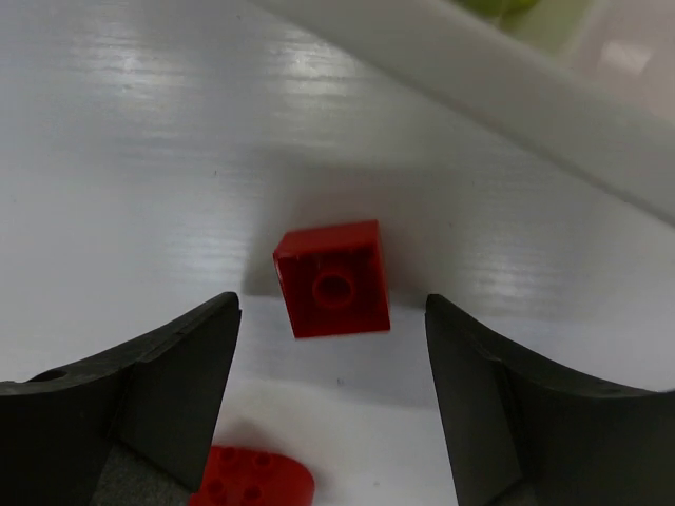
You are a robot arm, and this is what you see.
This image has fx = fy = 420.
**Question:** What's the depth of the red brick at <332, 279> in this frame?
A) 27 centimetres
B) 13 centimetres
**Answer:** B) 13 centimetres

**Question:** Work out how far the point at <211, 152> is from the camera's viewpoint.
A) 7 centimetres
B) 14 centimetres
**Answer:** B) 14 centimetres

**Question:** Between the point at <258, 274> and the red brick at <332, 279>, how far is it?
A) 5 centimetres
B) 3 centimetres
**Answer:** B) 3 centimetres

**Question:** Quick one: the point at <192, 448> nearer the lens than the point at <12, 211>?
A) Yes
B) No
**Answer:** A) Yes

